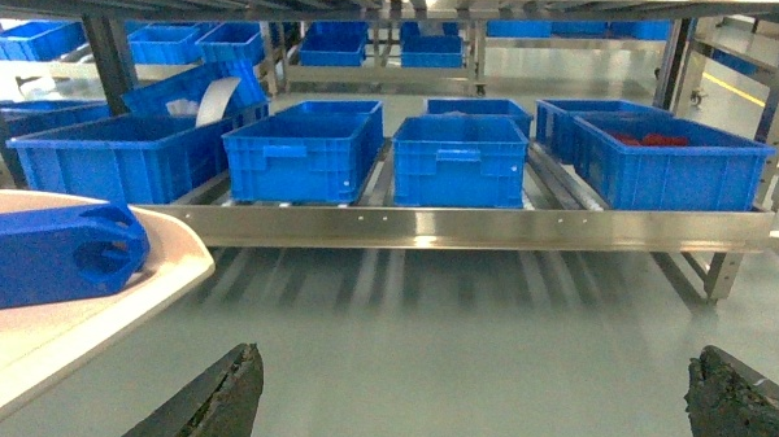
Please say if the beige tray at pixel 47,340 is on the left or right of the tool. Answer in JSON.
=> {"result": "left"}
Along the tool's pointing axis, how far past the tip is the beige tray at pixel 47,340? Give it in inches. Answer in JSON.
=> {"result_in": 4.8}
